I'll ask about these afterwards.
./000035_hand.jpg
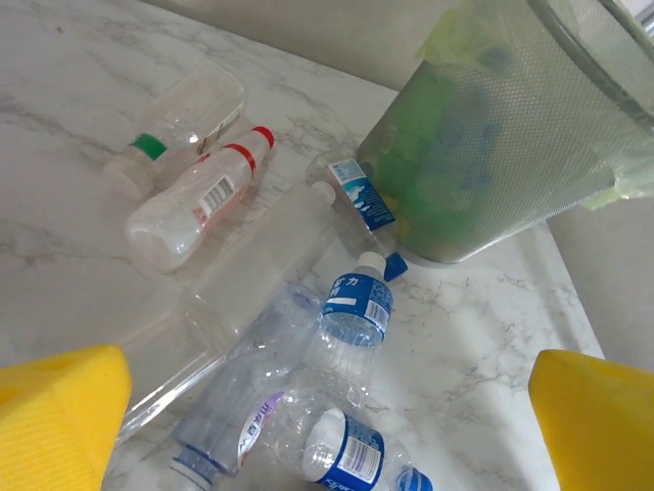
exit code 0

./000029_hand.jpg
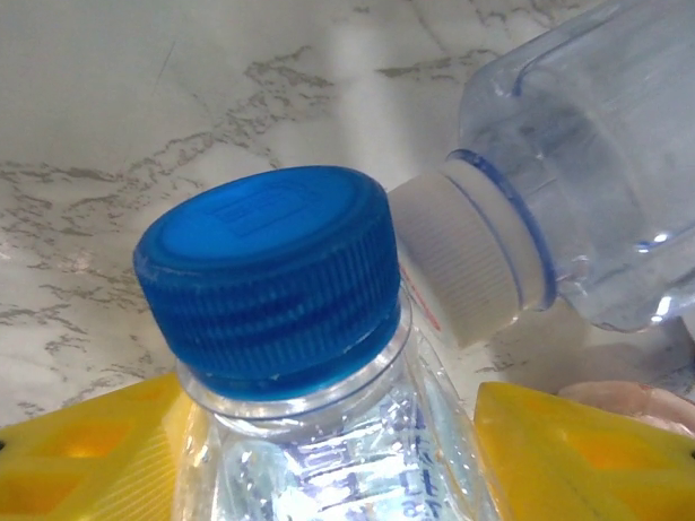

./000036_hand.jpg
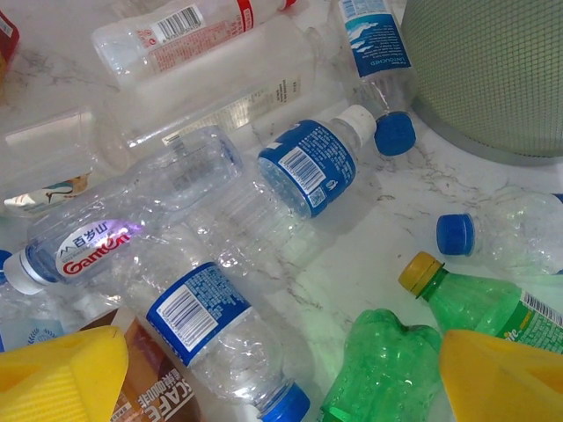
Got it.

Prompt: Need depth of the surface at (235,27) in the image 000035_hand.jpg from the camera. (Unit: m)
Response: 0.561

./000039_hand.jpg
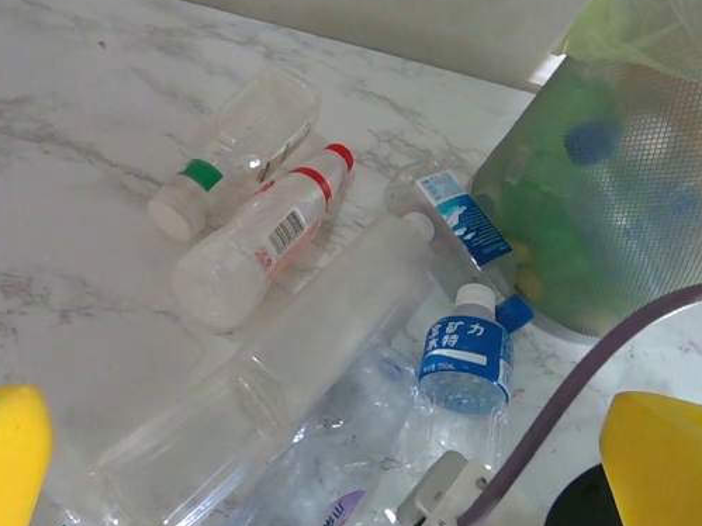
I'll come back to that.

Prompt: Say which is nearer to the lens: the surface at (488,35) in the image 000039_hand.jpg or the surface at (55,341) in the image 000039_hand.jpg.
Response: surface at (55,341) in the image 000039_hand.jpg

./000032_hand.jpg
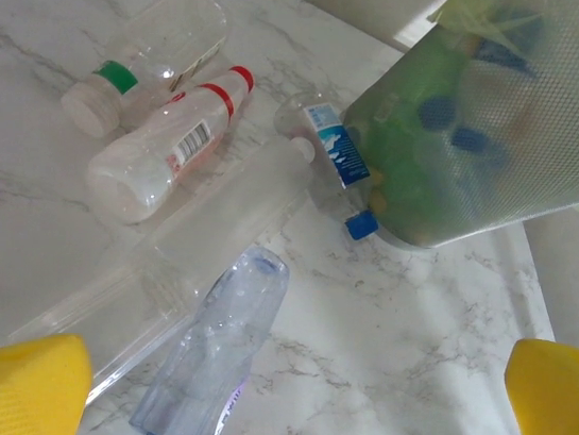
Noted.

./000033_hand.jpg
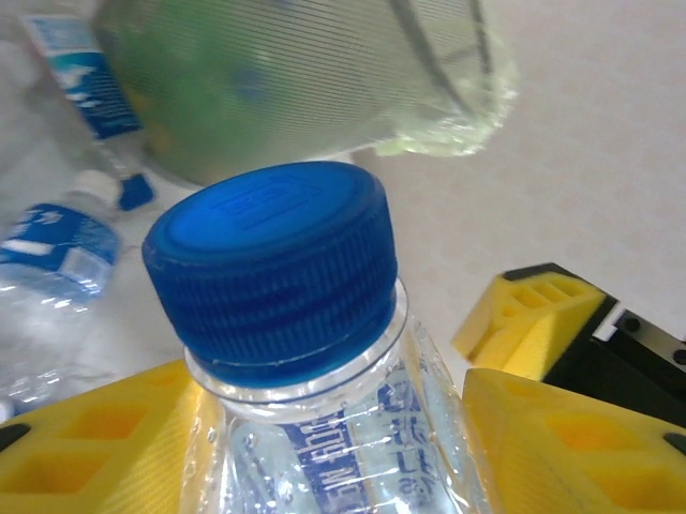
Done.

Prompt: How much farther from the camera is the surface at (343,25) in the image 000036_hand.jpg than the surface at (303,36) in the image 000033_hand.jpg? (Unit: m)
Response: 0.045

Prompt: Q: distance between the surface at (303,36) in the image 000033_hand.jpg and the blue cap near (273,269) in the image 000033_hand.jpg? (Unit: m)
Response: 0.233

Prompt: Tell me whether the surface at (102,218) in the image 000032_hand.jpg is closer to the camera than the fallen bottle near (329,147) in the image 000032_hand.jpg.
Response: yes

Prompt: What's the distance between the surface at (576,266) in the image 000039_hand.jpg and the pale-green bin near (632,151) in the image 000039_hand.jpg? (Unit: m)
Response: 0.105

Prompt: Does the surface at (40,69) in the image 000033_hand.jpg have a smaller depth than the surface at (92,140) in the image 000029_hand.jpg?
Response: no

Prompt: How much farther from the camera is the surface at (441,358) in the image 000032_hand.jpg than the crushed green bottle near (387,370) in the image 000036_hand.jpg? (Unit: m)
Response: 0.283

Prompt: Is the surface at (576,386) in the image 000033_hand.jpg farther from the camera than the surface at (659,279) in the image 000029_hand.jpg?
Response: yes

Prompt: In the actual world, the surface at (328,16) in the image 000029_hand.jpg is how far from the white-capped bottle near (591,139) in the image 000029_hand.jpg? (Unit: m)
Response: 0.054

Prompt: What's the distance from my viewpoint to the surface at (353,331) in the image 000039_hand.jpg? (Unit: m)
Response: 0.368

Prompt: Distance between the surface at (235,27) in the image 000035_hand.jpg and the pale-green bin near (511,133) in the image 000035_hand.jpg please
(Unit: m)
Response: 0.420

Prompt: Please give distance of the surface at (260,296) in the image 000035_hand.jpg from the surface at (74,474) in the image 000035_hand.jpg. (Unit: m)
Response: 0.262

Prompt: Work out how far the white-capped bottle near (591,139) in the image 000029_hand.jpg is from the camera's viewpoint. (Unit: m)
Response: 0.064

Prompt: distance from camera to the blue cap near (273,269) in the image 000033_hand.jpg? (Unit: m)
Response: 0.060

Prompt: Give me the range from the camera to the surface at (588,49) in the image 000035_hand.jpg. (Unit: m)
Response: 0.274

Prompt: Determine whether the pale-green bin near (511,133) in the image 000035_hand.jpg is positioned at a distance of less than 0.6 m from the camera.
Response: yes

